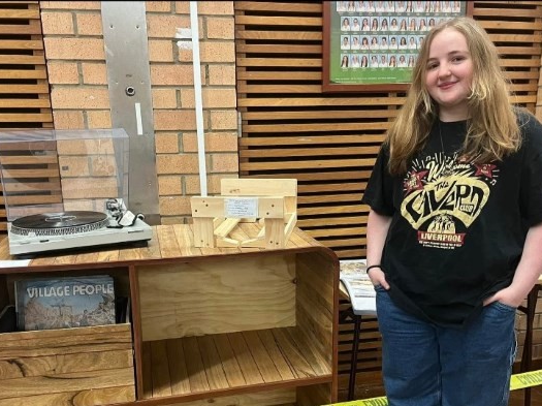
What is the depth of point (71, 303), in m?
1.497
